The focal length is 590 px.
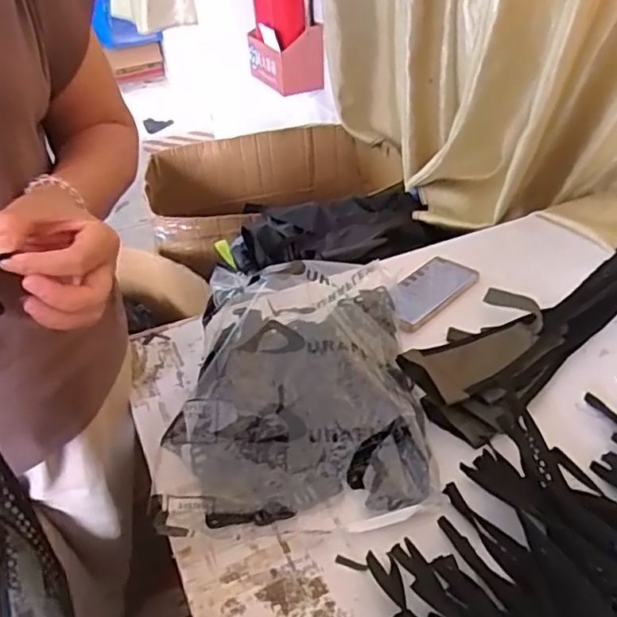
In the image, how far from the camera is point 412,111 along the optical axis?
1411mm

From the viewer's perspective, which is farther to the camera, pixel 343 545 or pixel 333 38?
pixel 333 38

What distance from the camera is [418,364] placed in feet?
2.051

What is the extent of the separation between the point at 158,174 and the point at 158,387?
112.8 cm

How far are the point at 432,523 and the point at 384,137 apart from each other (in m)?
1.296

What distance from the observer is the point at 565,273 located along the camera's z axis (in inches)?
32.84

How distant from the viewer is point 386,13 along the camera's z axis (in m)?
1.544

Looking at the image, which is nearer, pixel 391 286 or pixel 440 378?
pixel 440 378

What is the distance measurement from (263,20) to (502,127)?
1011 mm

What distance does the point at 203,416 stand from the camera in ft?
1.882

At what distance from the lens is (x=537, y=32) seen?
1.005 meters

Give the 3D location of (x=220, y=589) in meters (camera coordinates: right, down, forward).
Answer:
(-0.075, 0.239, 0.502)

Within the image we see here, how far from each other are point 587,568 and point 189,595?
32.5cm

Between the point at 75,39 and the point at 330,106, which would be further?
the point at 330,106

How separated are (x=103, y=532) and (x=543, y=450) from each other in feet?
1.752

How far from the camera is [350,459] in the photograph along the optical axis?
57.0cm

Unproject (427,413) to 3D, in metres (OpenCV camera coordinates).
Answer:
(0.128, 0.114, 0.638)

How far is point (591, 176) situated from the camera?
1.045 meters

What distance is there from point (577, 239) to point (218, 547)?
683 mm

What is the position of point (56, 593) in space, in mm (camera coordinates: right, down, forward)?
(-214, 242, 502)

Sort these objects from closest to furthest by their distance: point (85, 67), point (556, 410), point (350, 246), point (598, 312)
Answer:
point (85, 67) → point (556, 410) → point (598, 312) → point (350, 246)

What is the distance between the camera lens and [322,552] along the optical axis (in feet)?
1.712

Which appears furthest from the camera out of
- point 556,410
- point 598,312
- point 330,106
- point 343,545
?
point 330,106
